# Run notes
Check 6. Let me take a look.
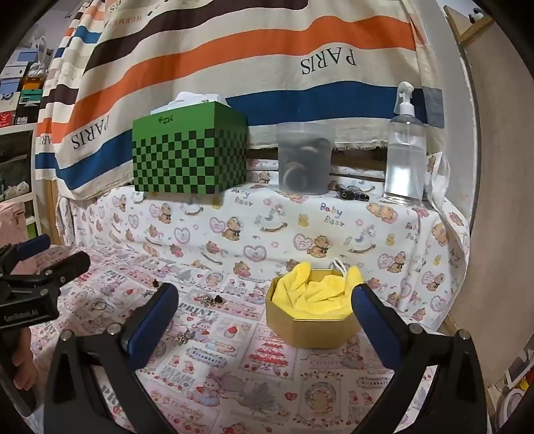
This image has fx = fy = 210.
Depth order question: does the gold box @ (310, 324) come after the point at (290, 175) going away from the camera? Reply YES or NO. NO
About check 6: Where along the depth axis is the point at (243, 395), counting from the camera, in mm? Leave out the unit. 133
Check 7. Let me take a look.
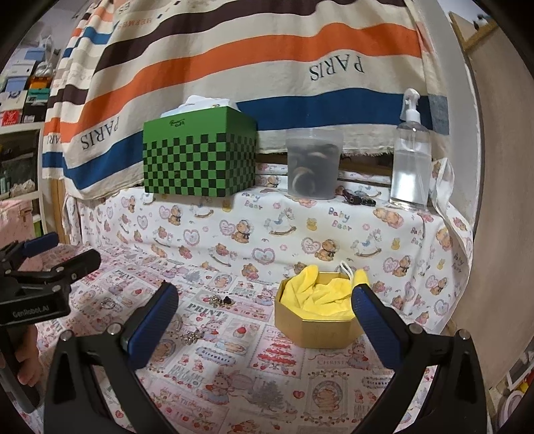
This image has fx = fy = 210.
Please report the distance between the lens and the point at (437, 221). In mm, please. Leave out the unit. 227
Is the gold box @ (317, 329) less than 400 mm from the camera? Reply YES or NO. YES
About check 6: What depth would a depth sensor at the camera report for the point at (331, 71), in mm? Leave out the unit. 256
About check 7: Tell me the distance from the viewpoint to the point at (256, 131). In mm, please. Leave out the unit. 367
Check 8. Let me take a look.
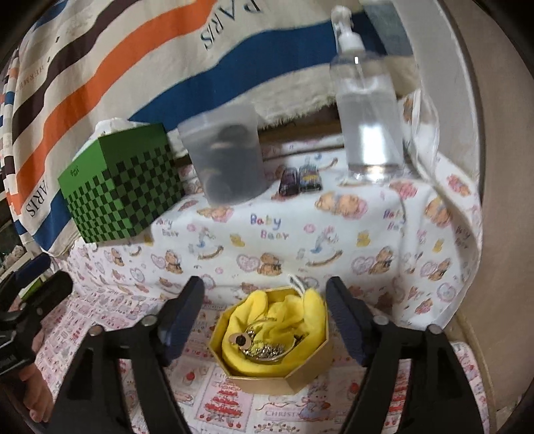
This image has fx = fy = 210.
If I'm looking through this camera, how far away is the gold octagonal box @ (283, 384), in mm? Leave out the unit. 130
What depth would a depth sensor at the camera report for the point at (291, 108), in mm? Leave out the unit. 212
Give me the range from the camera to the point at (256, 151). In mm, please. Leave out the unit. 217
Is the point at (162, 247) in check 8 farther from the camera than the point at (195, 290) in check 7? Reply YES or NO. NO
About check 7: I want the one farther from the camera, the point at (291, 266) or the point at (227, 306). point at (291, 266)
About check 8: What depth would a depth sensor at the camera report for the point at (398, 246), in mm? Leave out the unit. 184
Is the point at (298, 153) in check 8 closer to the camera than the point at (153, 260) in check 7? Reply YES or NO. YES
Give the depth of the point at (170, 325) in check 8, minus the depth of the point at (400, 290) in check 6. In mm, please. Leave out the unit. -198
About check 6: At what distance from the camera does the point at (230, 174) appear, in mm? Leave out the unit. 320
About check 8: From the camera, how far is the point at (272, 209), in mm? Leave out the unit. 198
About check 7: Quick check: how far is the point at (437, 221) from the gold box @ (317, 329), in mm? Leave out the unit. 235
